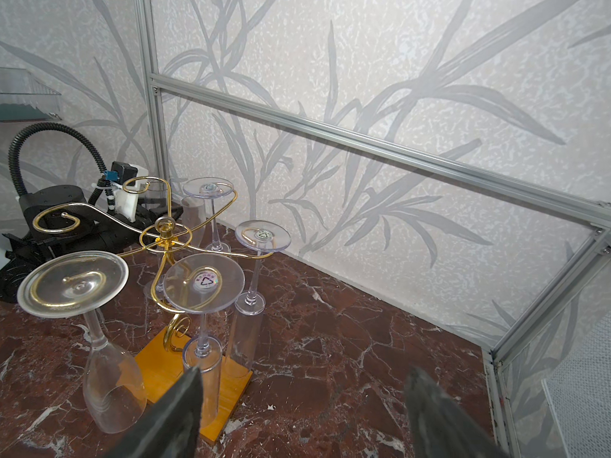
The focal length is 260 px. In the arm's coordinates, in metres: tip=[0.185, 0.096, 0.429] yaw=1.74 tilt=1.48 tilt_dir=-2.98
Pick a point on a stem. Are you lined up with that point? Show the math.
Stem: pixel (97, 337)
Going straight down, the gripper lands: below the picture
Gap right in the picture ~ -0.174 m
Gap up in the picture ~ 0.107 m
Picture right, in the arm's axes = (cos(yaw), sin(yaw)) = (cos(1.74), sin(1.74)) = (-0.168, 0.986)
Picture up, in the arm's axes = (-sin(yaw), cos(yaw)) = (-0.986, -0.168)
Move = gap right * picture right + gap up * picture up = -0.174 * (-0.168, 0.986) + 0.107 * (-0.986, -0.168) = (-0.076, -0.190) m
New position = tip + move = (0.185, 0.096) + (-0.076, -0.190) = (0.109, -0.094) m
Distance to move = sqrt((-0.076)**2 + (-0.190)**2) = 0.205 m
Lined up (within 0.02 m)? 0.205 >= 0.02, so no
